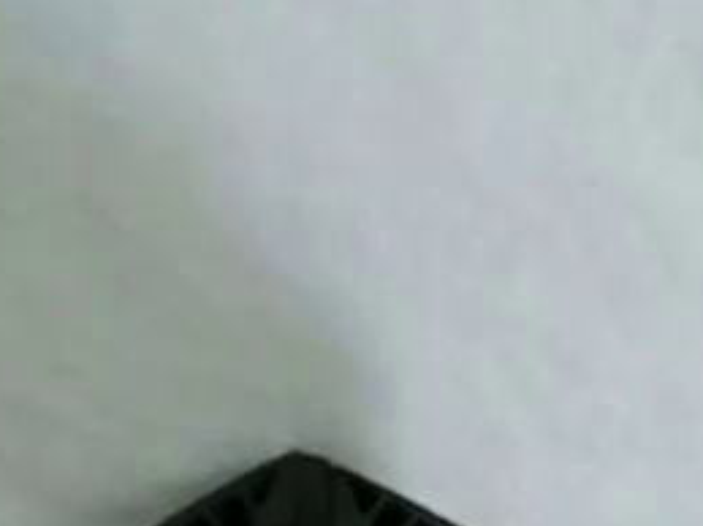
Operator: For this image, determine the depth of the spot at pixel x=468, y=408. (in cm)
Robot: Depth: 12 cm.
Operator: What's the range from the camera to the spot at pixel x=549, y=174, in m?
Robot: 0.11 m.
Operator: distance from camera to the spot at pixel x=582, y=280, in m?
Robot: Close to 0.11 m.
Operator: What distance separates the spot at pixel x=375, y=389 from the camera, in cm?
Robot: It's roughly 12 cm from the lens.
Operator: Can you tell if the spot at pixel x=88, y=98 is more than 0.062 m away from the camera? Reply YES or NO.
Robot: YES
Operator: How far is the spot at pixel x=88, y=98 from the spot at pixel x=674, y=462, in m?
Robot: About 0.07 m, straight-line.
